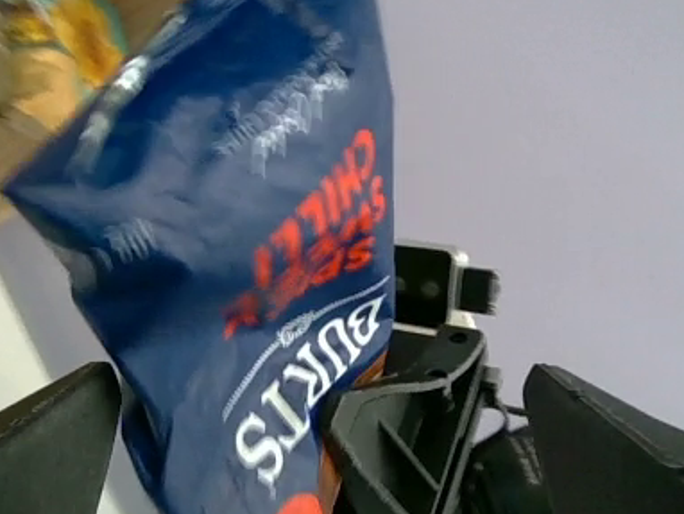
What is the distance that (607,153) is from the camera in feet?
2.498

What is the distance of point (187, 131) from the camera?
13.3 centimetres

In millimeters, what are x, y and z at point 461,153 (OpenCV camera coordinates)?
(133, -115, 789)

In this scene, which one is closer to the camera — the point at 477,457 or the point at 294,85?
the point at 294,85

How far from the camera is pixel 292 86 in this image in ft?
0.504

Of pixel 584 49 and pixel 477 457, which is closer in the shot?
pixel 477 457

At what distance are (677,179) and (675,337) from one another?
6.63 inches

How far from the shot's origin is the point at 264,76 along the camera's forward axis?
0.147m

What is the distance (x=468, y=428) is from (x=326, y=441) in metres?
0.107

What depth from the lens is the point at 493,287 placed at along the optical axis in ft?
1.169

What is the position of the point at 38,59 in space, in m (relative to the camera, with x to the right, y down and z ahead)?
(-0.207, -0.134, 0.479)

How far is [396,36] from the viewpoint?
80.6 cm

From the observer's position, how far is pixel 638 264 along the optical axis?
75.3 centimetres

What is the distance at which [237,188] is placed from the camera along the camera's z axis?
14.4cm

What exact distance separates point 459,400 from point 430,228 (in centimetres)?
50.9

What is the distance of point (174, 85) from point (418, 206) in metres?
0.677

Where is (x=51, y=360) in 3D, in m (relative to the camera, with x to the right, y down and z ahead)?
(-0.337, 0.121, 0.798)

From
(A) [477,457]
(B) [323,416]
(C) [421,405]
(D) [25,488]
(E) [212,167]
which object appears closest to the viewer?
(D) [25,488]

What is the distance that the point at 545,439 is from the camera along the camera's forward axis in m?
0.138

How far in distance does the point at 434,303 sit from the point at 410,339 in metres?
0.031

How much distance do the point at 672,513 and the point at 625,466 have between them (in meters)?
0.014

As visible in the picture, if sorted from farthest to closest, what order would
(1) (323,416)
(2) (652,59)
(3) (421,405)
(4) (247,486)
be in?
(2) (652,59) > (3) (421,405) > (1) (323,416) > (4) (247,486)
